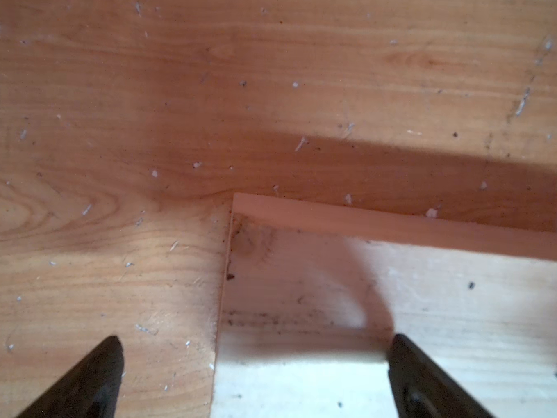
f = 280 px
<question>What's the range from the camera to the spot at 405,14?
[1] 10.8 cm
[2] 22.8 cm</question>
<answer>1</answer>
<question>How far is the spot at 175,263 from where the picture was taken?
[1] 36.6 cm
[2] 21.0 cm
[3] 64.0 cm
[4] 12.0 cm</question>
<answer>4</answer>
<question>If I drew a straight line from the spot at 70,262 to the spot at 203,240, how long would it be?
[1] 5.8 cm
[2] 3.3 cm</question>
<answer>1</answer>
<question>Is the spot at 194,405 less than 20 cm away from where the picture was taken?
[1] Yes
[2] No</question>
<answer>1</answer>
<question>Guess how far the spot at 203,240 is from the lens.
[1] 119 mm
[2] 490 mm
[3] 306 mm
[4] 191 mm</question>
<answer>1</answer>
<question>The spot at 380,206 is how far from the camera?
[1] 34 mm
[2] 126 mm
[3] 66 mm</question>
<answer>2</answer>
